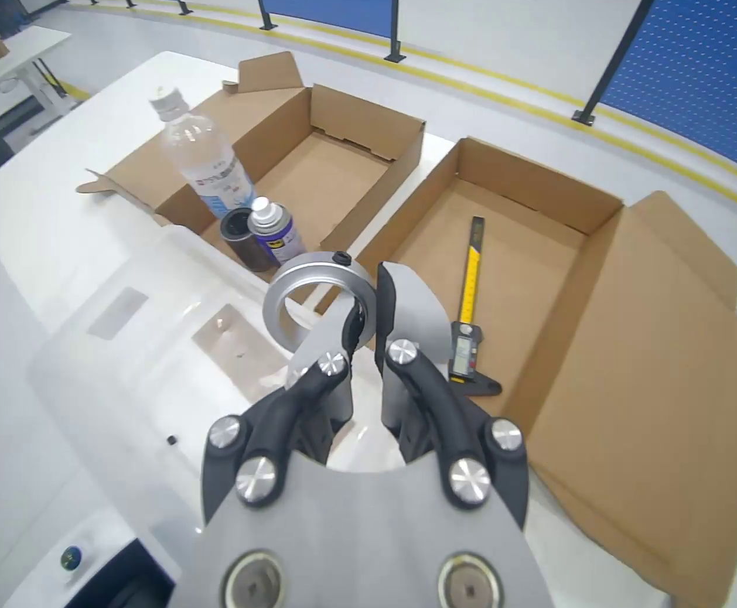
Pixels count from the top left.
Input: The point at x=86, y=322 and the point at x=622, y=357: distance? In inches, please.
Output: about 19.9 in
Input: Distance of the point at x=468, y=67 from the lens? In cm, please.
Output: about 192.7 cm
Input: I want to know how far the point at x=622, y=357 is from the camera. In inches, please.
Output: about 9.6 in
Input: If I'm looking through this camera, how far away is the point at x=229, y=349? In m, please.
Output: about 0.328 m
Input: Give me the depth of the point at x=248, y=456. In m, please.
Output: about 0.063 m
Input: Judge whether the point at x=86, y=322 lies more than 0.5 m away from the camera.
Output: no
